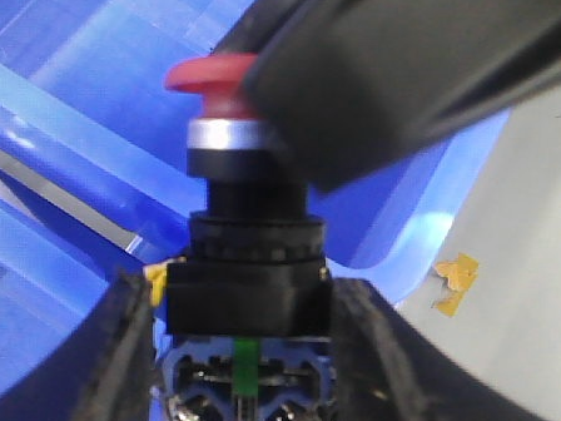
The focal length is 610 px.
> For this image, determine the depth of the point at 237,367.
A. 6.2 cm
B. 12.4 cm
B.
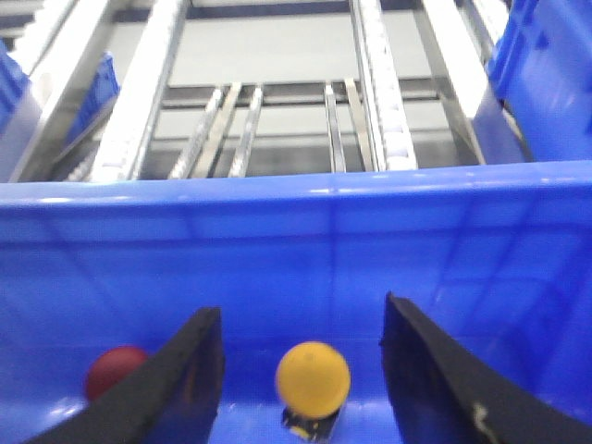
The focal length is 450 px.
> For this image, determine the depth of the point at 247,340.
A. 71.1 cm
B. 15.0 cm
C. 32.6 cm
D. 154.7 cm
C.
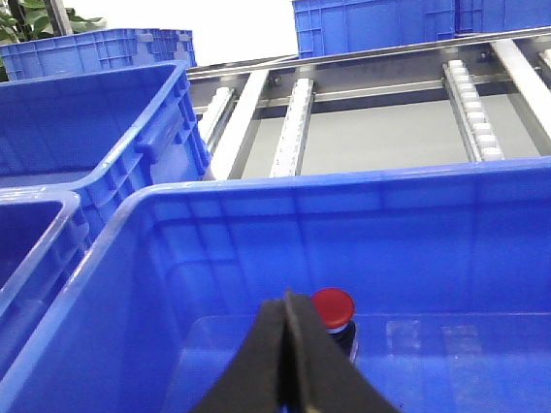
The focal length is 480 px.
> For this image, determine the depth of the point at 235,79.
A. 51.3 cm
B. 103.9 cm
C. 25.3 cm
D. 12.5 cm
B.
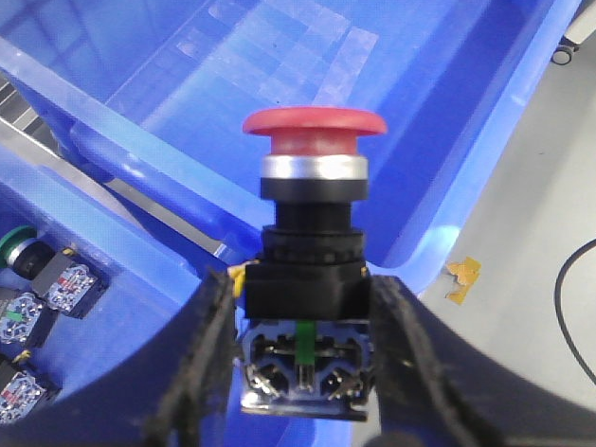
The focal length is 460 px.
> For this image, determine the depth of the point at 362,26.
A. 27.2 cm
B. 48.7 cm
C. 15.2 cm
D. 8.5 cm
B.
